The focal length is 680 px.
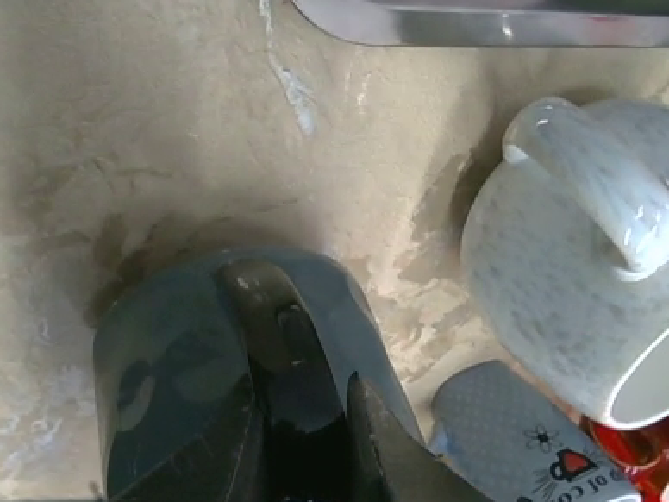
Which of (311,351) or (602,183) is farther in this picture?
(602,183)

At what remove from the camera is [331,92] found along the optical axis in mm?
192

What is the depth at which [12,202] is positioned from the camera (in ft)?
0.55

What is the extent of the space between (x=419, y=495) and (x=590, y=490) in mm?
228

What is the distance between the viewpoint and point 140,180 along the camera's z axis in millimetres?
182

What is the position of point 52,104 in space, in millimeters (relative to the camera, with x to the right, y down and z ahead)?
(-65, -34, 158)

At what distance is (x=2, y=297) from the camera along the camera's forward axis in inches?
7.29

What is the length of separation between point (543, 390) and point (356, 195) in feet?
0.74

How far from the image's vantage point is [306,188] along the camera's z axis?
210 mm

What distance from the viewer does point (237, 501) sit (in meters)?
0.08

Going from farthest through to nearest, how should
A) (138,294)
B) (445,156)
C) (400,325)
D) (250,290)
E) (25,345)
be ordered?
(400,325)
(445,156)
(25,345)
(138,294)
(250,290)

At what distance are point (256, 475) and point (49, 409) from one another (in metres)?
0.16

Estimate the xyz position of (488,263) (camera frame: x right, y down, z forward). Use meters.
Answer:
(0.049, 0.004, 0.219)

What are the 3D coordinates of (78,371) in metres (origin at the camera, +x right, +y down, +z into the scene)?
(-0.084, 0.039, 0.217)

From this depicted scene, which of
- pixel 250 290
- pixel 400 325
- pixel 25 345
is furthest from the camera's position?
pixel 400 325

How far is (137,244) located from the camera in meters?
0.19

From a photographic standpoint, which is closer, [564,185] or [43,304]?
[564,185]

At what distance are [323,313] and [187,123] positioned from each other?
61 mm

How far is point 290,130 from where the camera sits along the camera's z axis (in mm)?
193

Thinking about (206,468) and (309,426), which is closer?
(206,468)

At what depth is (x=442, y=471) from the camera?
86 millimetres

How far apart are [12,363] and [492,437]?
0.20 m
